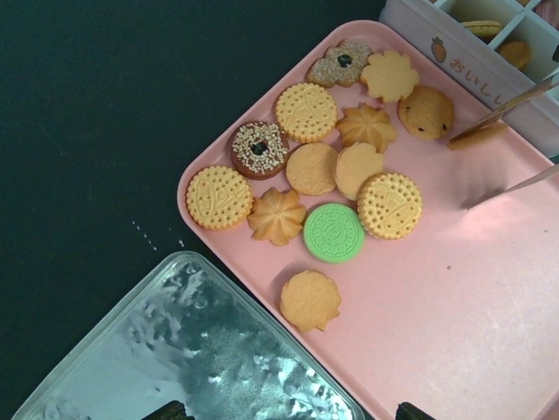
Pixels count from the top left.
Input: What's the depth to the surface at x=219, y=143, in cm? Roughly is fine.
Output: The range from the camera to the surface at x=219, y=143 is 29 cm.
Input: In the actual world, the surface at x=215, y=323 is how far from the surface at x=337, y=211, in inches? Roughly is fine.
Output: Measured point to point, the surface at x=215, y=323 and the surface at x=337, y=211 are 5 in apart.
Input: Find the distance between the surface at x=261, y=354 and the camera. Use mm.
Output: The camera is separated from the surface at x=261, y=354 by 268 mm.
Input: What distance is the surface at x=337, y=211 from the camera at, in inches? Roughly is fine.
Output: The camera is separated from the surface at x=337, y=211 by 11 in.
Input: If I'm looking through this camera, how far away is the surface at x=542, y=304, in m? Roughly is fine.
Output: Relative to the camera, the surface at x=542, y=304 sits at a depth of 0.26 m.
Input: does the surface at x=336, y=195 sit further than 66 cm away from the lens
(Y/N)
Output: N.
